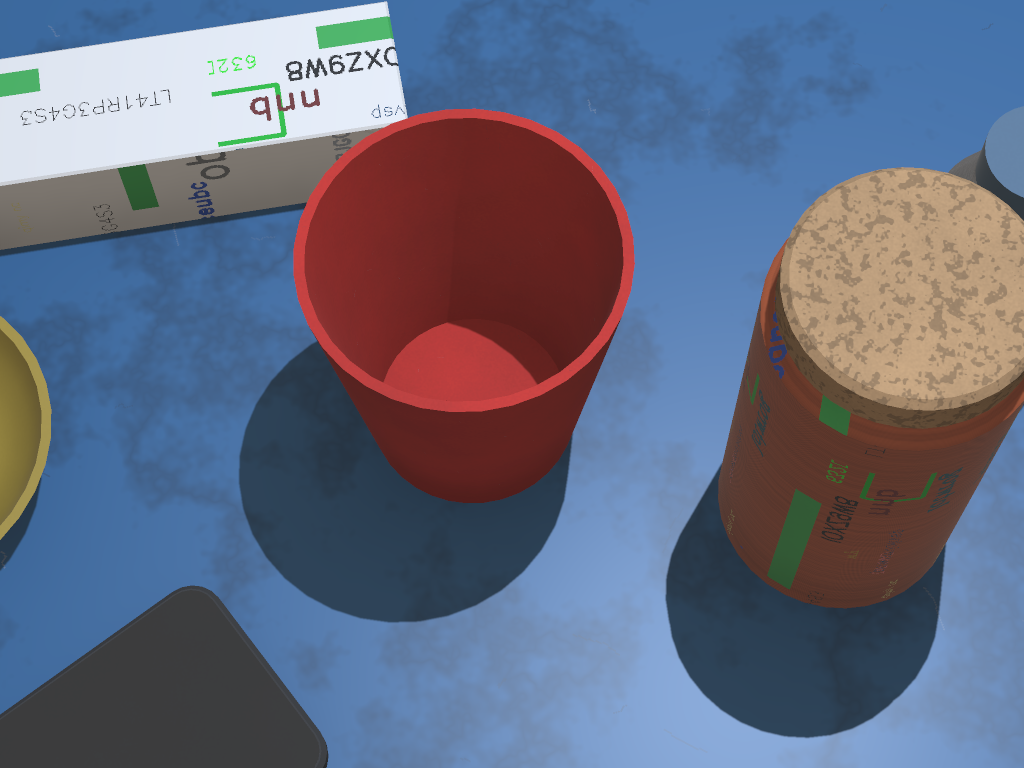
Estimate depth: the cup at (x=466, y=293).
63.8 cm.

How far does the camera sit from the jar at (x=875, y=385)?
It's roughly 47.9 cm from the lens.

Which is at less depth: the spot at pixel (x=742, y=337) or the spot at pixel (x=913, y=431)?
Going with the spot at pixel (x=913, y=431).

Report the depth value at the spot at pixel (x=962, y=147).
It's roughly 67.9 cm from the lens.

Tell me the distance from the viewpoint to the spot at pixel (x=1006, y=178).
Its depth is about 54.4 cm.

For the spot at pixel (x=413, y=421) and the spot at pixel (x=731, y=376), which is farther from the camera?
Farther: the spot at pixel (x=731, y=376)

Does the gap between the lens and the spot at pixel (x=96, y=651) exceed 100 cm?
Nope

